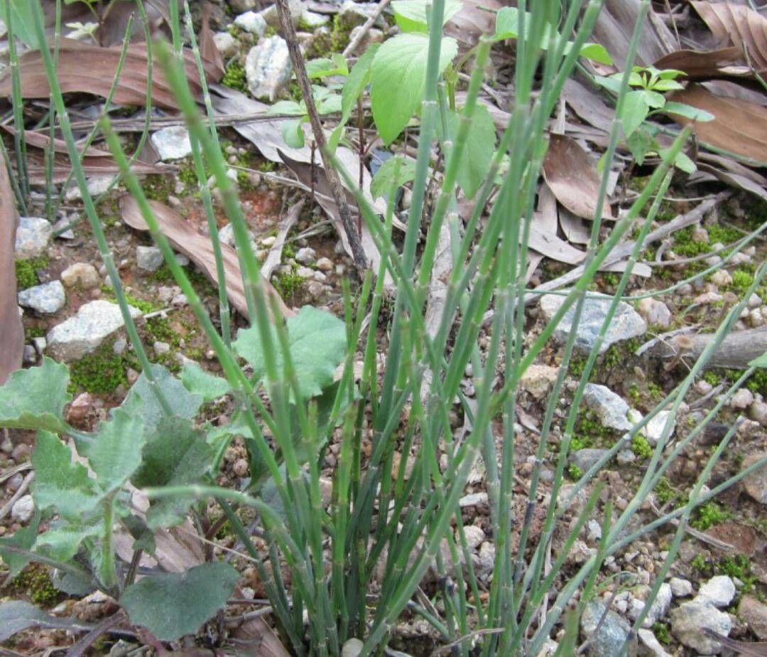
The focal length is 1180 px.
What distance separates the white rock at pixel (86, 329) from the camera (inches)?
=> About 21 inches
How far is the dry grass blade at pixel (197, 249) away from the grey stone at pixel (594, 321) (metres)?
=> About 0.20 metres
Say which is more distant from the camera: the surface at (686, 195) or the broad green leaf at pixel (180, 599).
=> The surface at (686, 195)
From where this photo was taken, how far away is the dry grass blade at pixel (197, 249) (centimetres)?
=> About 58 centimetres
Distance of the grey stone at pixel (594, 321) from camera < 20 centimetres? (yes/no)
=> No
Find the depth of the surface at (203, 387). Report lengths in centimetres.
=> About 42 centimetres
